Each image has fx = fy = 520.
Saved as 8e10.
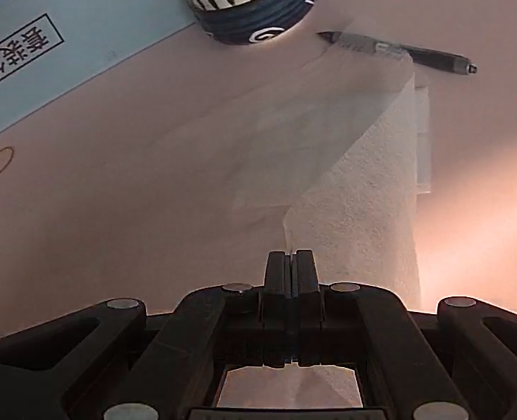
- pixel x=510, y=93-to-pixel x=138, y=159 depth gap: 102mm
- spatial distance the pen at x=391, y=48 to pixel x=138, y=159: 204mm
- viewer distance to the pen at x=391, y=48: 350mm
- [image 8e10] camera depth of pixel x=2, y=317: 339mm
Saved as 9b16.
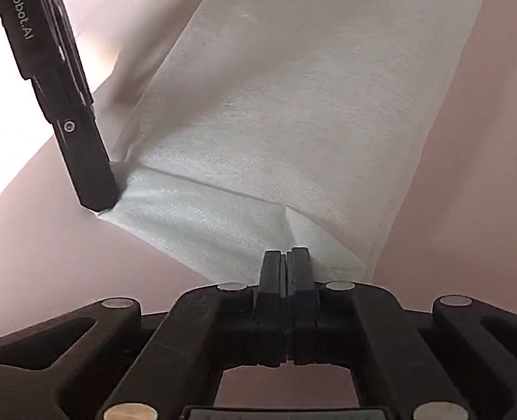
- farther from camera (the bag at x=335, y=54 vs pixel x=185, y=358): The bag at x=335, y=54
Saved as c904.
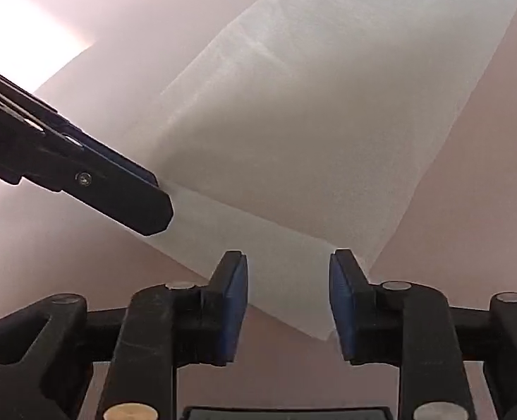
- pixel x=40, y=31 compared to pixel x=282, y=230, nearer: Pixel x=282, y=230
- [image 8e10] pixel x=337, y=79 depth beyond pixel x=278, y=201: 50mm
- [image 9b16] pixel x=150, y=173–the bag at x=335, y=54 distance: 98mm
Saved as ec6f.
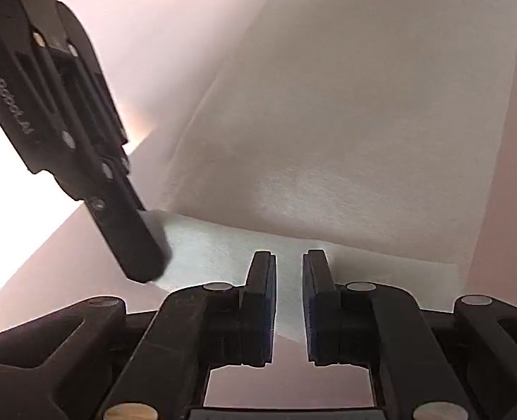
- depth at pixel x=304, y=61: 259mm
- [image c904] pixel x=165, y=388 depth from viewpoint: 68mm
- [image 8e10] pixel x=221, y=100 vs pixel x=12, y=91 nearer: Pixel x=221, y=100
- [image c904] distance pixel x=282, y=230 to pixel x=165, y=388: 151mm
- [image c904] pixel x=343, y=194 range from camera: 219mm
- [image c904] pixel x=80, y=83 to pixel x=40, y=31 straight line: 116mm
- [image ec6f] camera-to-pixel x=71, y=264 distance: 264mm
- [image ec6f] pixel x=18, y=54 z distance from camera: 175mm
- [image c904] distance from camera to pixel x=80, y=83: 332mm
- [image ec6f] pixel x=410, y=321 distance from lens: 87mm
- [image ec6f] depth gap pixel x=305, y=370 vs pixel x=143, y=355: 96mm
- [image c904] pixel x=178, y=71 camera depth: 307mm
